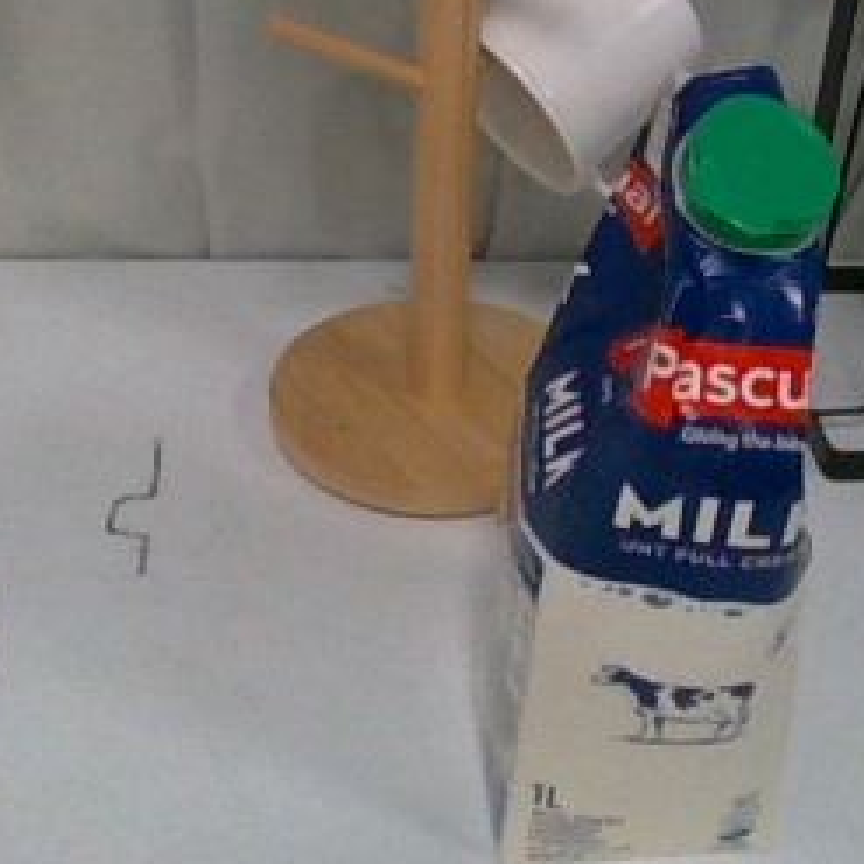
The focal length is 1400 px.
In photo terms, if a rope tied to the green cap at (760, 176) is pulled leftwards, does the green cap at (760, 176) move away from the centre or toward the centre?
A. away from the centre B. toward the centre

B.

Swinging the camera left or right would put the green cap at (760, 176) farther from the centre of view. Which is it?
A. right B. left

B.

